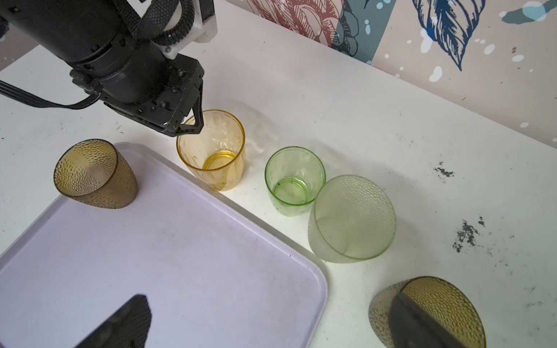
What's the camera depth reading for pixel (411, 251)?
A. 60.7 cm
B. 107.6 cm
C. 34.2 cm
C
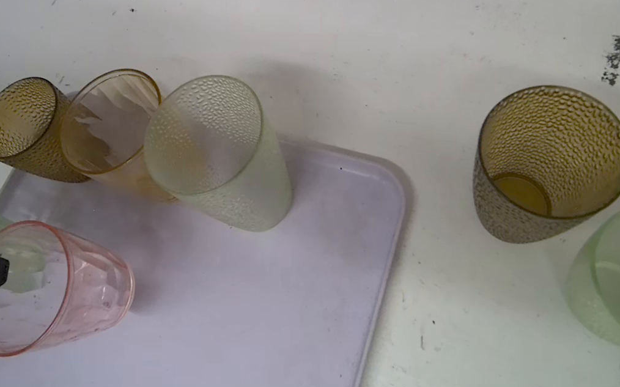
What's the camera depth reading for pixel (598, 51)?
A. 23.7 cm
B. 33.9 cm
C. 69.3 cm
D. 48.4 cm
B
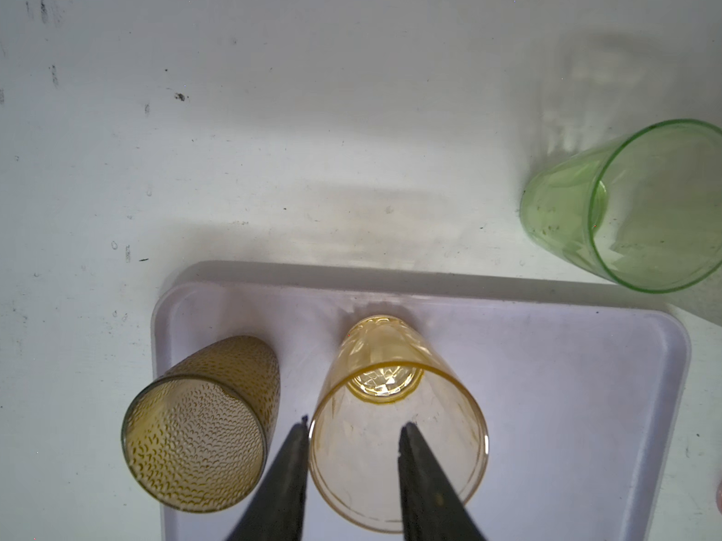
What's the camera depth reading for pixel (661, 507)?
A. 26.4 cm
B. 3.0 cm
C. 12.7 cm
D. 6.1 cm
A
